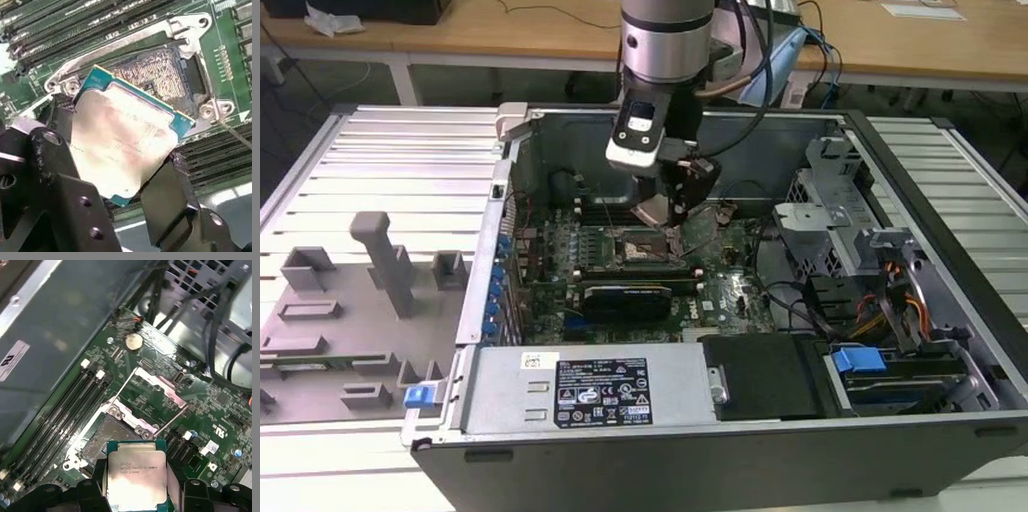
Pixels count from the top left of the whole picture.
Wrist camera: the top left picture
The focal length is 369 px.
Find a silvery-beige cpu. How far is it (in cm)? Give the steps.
Position in the image: (121, 141)
Edges: (73, 114), (159, 164)
Size in pixels = √((159 - 73)² + (164 - 114)²) = 99 px
True size ≈ 4.1 cm
Depth = focal length × true size / size in pixels = 369 × 4.1 / 99 = 15.3 cm
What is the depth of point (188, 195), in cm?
13.0
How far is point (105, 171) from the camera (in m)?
0.152
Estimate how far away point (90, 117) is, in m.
0.138
